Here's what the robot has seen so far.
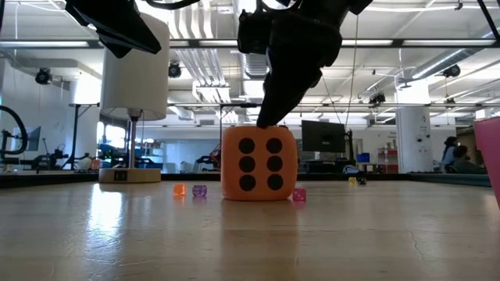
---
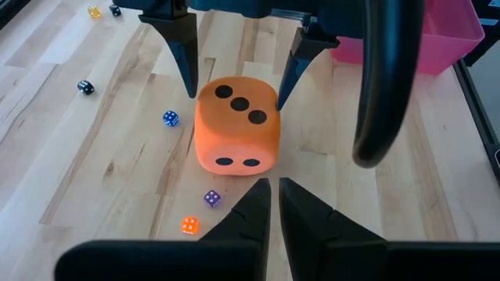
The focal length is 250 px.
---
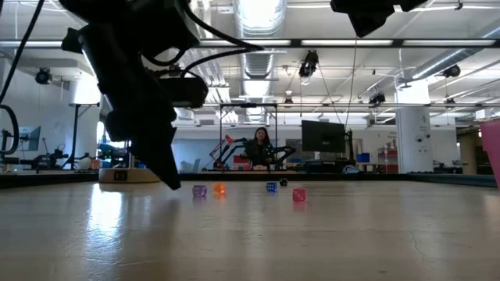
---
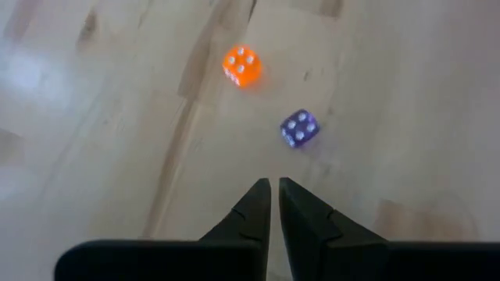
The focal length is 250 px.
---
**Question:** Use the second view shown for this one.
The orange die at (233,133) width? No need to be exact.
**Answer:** About 8 centimetres

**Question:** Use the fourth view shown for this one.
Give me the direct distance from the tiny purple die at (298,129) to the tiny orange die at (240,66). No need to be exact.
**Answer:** About 4 centimetres

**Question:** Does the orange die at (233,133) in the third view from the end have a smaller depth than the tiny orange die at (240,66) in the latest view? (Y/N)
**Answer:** N

